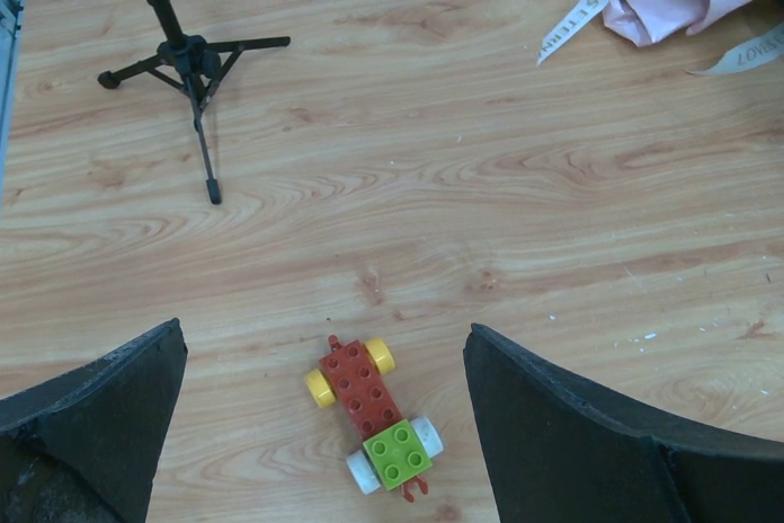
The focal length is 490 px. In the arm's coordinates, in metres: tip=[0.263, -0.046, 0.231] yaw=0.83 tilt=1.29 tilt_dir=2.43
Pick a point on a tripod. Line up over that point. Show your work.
Tripod: at (185, 53)
Where the gripper would land: (352, 413)
Error right in the picture ≈ -0.131 m
Error up in the picture ≈ 0.275 m
Picture right, in the arm's axes = (cos(yaw), sin(yaw)) = (cos(0.83), sin(0.83)) = (0.675, 0.738)
Picture up, in the arm's axes = (-sin(yaw), cos(yaw)) = (-0.738, 0.675)
Move = error right * picture right + error up * picture up = -0.131 * (0.675, 0.738) + 0.275 * (-0.738, 0.675) = (-0.291, 0.089) m
New position = tip + move = (0.263, -0.046) + (-0.291, 0.089) = (-0.028, 0.043) m
Length of the move = sqrt((-0.291)^2 + 0.089^2) = 0.304 m
Lined up to begin with (within 0.02 m)? 0.304 >= 0.02, so no
